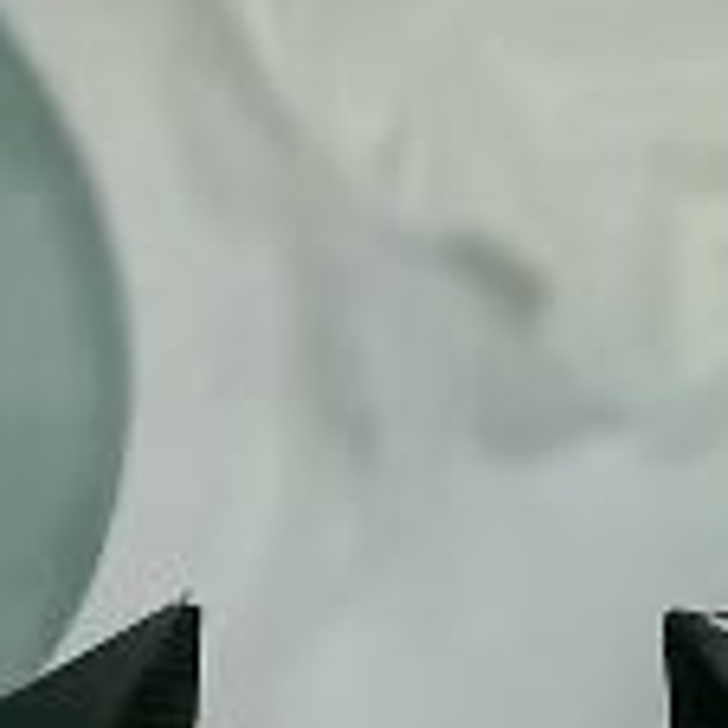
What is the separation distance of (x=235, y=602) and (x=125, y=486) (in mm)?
30

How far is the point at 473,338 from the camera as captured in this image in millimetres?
282

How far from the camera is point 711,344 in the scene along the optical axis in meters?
0.295

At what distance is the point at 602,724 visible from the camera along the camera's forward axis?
0.308m

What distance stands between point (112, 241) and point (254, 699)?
0.089 metres

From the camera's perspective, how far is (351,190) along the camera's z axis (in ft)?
0.886

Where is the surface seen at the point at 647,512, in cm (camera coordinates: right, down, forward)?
(5.5, 2.9, 30.0)

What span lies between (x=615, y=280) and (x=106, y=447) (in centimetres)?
9.8

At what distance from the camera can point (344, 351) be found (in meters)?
0.276

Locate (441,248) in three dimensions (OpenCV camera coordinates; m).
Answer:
(0.014, -0.021, 0.276)

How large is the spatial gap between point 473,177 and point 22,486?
0.311 ft

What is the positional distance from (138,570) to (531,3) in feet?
0.398

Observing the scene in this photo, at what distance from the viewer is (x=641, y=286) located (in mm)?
289

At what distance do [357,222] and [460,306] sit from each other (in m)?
0.025

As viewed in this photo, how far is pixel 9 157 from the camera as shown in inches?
10.01

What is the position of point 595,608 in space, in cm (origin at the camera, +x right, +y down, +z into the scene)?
(4.6, 4.8, 30.2)

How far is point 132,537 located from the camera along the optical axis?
27.4 cm

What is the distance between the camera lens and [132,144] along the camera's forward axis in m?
0.259
